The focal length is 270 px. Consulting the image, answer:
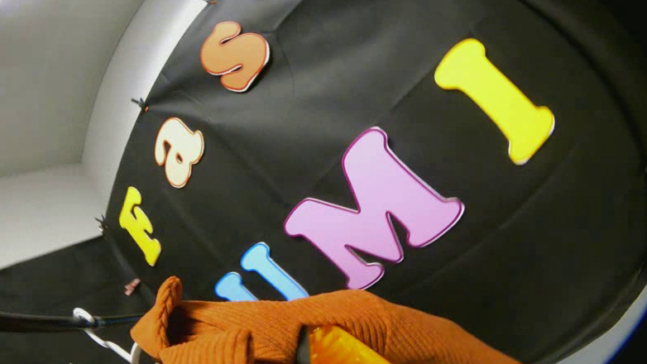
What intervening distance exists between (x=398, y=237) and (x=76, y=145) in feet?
7.54

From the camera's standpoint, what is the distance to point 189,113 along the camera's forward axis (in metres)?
0.71

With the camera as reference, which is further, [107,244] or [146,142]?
[107,244]

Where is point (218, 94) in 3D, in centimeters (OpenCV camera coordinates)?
(-28.5, -28.1, 66.2)

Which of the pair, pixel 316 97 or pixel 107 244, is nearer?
pixel 316 97

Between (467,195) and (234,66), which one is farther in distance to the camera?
(234,66)

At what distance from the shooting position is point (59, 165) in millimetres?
1263

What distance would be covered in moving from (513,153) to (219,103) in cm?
72.6

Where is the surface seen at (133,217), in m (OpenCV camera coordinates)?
(-0.772, 0.166, 0.874)

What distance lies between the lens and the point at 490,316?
46.8cm

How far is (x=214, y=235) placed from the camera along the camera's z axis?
0.71 metres

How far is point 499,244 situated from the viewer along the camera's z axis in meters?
0.45

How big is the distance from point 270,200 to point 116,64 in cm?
167.9

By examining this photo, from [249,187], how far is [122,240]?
0.84 m

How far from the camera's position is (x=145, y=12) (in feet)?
3.57

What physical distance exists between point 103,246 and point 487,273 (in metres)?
1.53

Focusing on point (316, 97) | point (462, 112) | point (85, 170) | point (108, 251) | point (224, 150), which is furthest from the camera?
point (85, 170)

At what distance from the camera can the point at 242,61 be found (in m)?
0.62

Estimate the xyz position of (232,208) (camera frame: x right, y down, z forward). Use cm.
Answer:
(-24.0, 7.9, 67.2)

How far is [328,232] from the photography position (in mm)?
581

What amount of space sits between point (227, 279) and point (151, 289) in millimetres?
524

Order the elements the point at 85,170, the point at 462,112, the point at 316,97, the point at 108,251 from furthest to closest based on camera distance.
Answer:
the point at 85,170
the point at 108,251
the point at 316,97
the point at 462,112

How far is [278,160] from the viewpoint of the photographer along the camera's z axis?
0.61 m
